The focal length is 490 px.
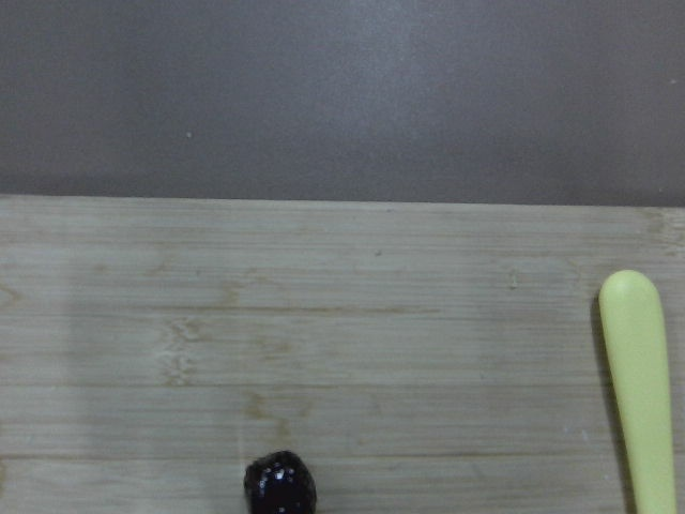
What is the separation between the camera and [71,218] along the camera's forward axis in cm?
16.9

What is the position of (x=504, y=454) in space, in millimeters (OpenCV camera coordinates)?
(53, 66, 164)

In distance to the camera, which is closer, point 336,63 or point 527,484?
point 527,484

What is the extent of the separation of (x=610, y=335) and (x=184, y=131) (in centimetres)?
16.9

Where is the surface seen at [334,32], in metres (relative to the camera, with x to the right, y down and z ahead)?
(-0.004, -0.089, 0.198)

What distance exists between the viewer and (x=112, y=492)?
0.156 meters

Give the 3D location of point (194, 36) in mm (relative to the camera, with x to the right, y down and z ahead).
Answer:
(-59, -86, 194)

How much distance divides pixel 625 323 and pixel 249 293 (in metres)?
0.127

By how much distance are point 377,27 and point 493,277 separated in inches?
4.33

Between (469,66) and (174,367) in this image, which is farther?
(469,66)

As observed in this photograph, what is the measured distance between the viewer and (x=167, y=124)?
0.188m

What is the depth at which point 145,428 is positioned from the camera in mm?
160

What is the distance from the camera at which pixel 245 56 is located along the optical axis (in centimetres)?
19.4

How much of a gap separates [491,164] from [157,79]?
0.133m

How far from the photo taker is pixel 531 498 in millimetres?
163

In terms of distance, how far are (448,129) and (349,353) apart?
96mm

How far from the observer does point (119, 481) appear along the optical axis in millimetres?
157

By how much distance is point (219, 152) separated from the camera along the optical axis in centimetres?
18.7

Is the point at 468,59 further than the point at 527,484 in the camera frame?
Yes

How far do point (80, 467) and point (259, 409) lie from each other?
5.9cm

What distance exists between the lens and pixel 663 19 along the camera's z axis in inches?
8.20
